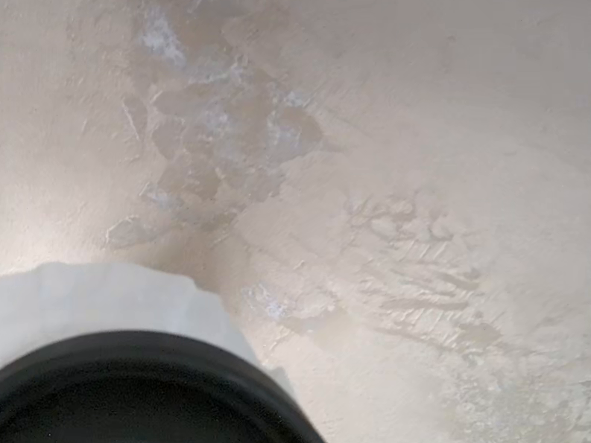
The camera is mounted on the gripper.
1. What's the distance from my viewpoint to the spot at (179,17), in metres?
0.256
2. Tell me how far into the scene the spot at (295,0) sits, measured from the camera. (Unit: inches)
10.6
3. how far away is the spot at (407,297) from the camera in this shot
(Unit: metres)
0.284
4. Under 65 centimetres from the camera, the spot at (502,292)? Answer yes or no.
Yes
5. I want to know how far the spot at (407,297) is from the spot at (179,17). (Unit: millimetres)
172
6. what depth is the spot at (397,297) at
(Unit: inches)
11.1
